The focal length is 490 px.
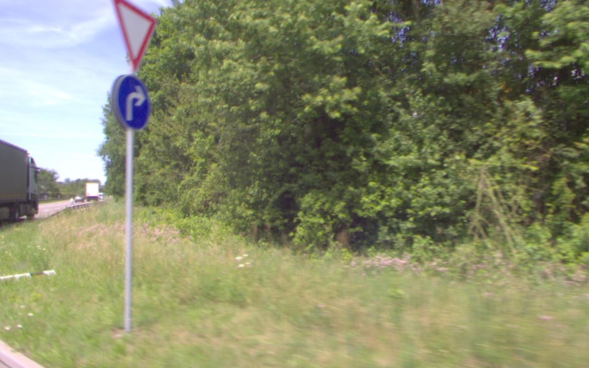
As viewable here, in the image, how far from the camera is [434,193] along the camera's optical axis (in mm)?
10569

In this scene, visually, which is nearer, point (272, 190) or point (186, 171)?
point (272, 190)

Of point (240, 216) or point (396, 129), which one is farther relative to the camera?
point (240, 216)

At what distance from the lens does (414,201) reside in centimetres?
1068

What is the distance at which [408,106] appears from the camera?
12744 millimetres

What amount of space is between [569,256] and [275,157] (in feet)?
23.0

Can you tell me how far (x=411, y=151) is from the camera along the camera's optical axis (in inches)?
442

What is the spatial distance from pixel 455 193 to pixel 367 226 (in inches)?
92.6

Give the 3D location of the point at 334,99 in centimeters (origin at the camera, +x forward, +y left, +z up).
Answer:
(1044, -85, 172)

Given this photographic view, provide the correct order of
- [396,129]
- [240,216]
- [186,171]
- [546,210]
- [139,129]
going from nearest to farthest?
[139,129] → [546,210] → [396,129] → [240,216] → [186,171]

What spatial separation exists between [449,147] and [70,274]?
28.0ft

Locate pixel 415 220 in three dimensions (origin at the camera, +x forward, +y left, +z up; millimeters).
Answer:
(11738, -2851, -832)

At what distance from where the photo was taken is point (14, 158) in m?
25.3

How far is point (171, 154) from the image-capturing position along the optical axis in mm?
23801

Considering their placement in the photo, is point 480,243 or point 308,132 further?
point 308,132

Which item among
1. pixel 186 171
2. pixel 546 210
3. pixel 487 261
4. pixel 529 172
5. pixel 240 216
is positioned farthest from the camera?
pixel 186 171

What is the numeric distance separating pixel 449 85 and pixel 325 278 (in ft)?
21.1

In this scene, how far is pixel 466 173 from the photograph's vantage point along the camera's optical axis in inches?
443

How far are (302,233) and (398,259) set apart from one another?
257 cm

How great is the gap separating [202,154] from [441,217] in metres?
13.4

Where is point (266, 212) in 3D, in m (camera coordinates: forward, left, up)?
(13.36, 0.76, -0.74)

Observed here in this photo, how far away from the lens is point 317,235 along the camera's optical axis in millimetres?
11873

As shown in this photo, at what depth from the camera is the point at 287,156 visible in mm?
12603
